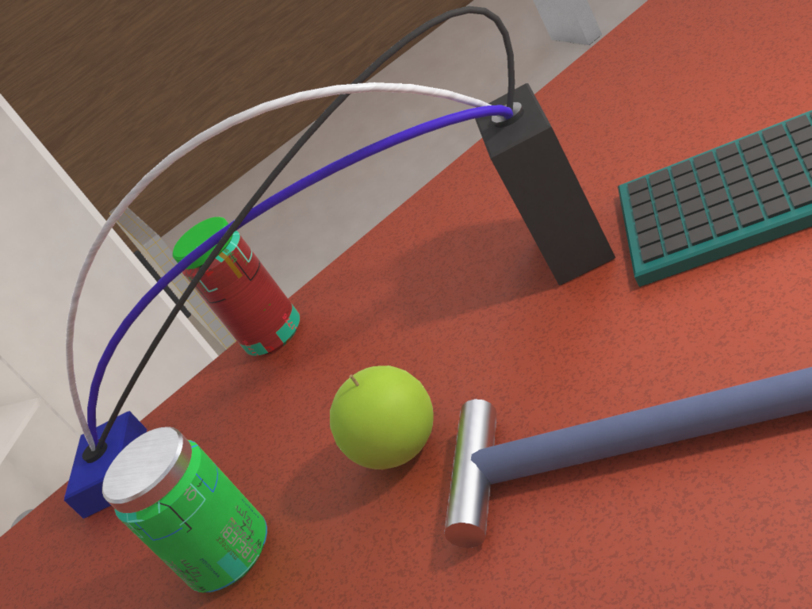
**depth from camera for the point at [373, 404]**
It's roughly 0.714 m from the lens.

**How far is it from the hammer at [599, 441] over to the point at [137, 175]?**
Just about 3.319 m.

**For this image, determine the depth of the hammer at [599, 441].**
I'd estimate 0.645 m.

**I'm checking: the jar at [185, 509] further than 2 m from the camera?**
Nope.

**Compared with the point at [416, 518], is the point at [20, 319] closer to the camera?**
Nope.

**Of the point at [398, 388] and the point at [137, 175], which lies nearer to the camera?**
The point at [398, 388], by the look of it.

**Judging from the image, how far is the point at [434, 39] from the jar at [185, 509]?**
I'd say 3.485 m.

**How much distance separates the camera from the point at [182, 519]?**
Approximately 0.703 m.

